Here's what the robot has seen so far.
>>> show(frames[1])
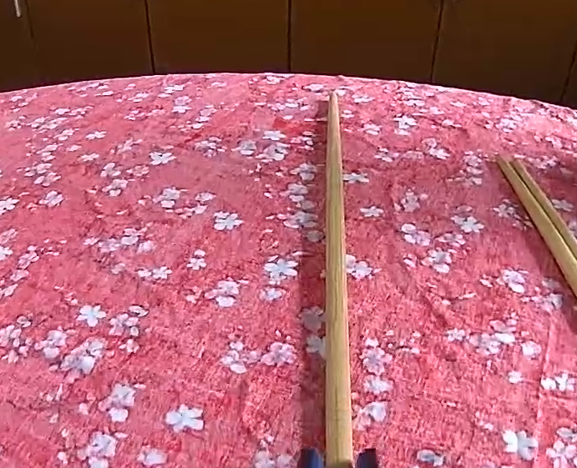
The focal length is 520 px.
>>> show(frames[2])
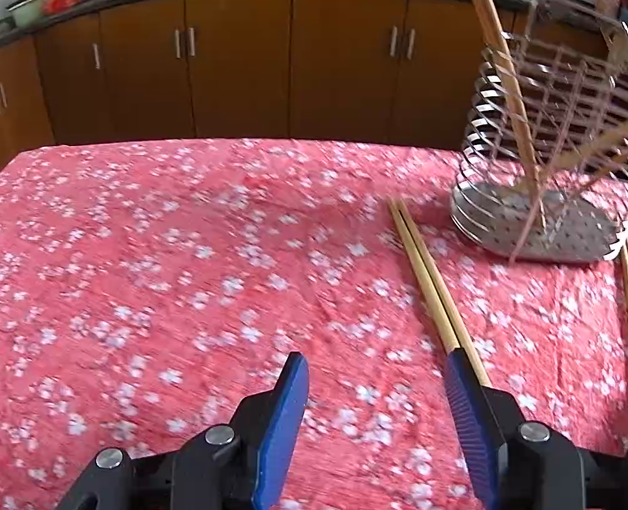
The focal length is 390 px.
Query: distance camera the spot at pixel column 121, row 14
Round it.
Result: roughly 43 in
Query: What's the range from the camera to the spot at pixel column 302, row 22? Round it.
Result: roughly 44 in
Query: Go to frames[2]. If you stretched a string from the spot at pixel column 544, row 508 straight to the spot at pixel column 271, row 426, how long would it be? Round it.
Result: roughly 2 in
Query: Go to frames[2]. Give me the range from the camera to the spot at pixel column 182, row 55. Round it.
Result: roughly 48 in
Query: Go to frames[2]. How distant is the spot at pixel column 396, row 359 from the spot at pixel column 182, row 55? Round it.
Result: roughly 55 in
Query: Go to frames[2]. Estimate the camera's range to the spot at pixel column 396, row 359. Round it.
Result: roughly 7 in
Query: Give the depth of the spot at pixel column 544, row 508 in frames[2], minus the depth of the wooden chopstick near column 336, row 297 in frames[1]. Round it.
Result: -5 in
